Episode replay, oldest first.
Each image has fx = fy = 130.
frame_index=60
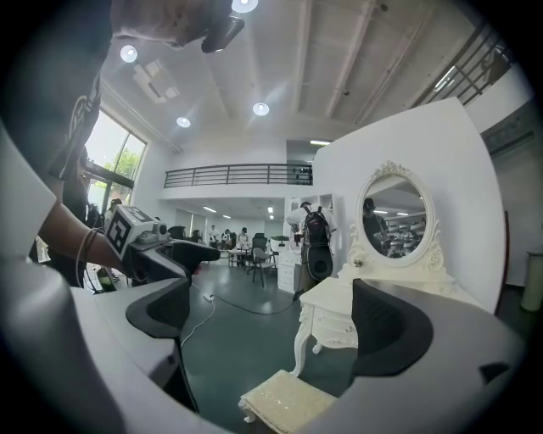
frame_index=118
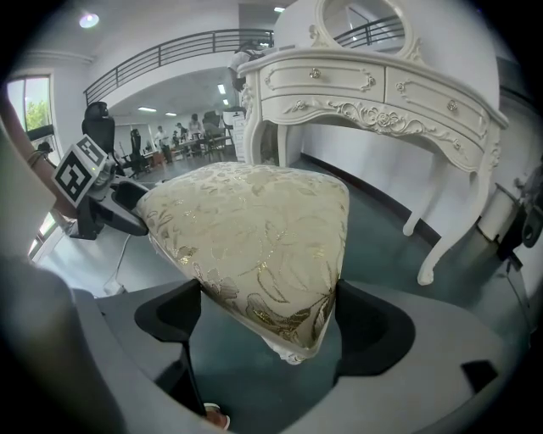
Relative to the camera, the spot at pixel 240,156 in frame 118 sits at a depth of 214cm.
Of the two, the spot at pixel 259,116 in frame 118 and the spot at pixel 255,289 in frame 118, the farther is the spot at pixel 259,116 in frame 118.
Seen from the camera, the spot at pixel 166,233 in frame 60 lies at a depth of 20cm.
